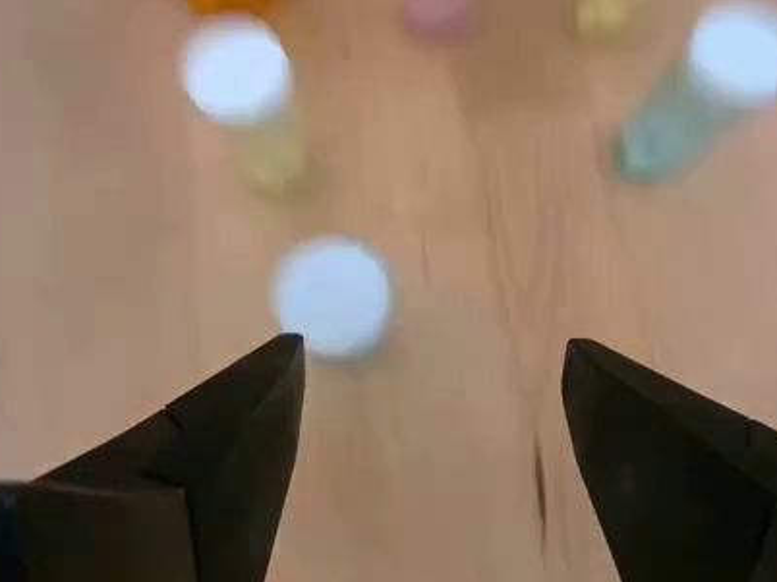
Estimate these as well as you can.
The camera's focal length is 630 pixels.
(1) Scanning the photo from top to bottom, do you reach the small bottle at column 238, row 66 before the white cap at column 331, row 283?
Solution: yes
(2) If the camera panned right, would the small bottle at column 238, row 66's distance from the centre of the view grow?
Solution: yes
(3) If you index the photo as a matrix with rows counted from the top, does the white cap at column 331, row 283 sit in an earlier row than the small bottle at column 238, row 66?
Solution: no
